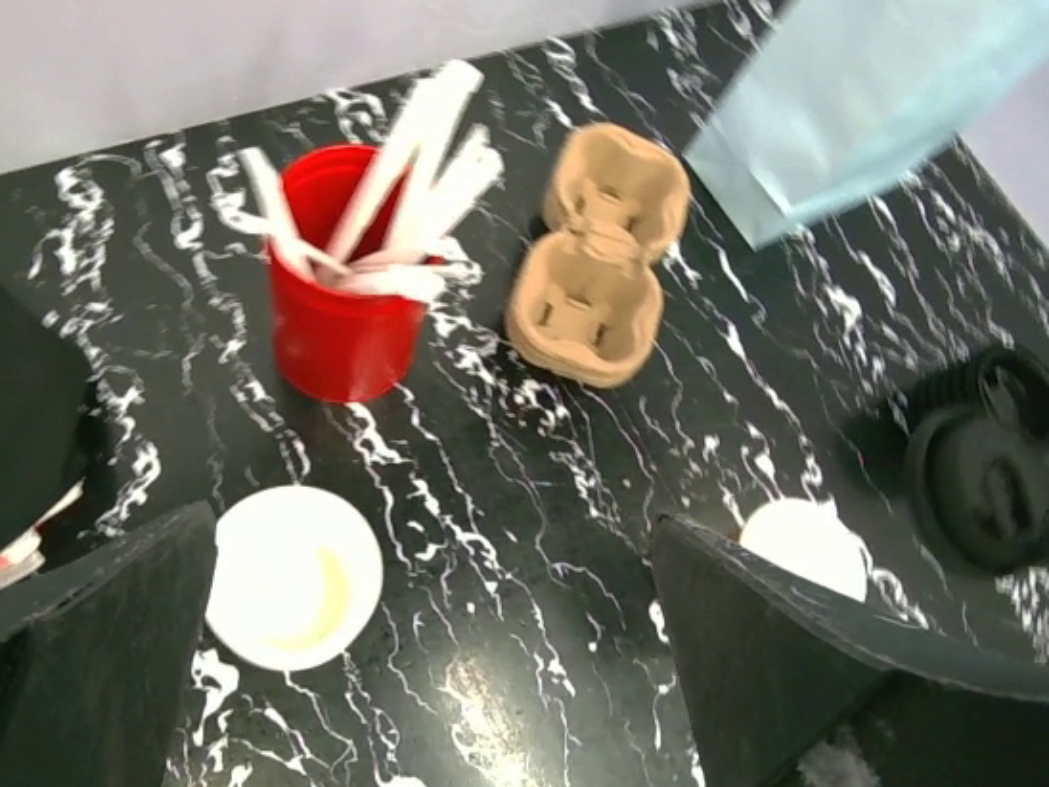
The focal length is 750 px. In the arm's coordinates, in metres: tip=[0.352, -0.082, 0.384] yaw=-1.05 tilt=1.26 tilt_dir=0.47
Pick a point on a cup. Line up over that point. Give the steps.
Cup: pixel (804, 540)
Where the gripper would land: (347, 671)
Offset right in the image ≈ 0.283 m
Offset up in the image ≈ 0.079 m
Image right, in the arm's axes = (cos(yaw), sin(yaw)) = (cos(-1.05), sin(-1.05)) = (0.498, -0.867)
Image up, in the arm's axes = (-sin(yaw), cos(yaw)) = (0.867, 0.498)
Move = offset right * image right + offset up * image up = 0.283 * (0.498, -0.867) + 0.079 * (0.867, 0.498) = (0.209, -0.206) m
Target = tip + move = (0.352, -0.082) + (0.209, -0.206) = (0.561, -0.288) m
Distance to move = sqrt(0.209^2 + (-0.206)^2) = 0.293 m
Lined up before the move (within 0.02 m)? 0.293 >= 0.02, so no
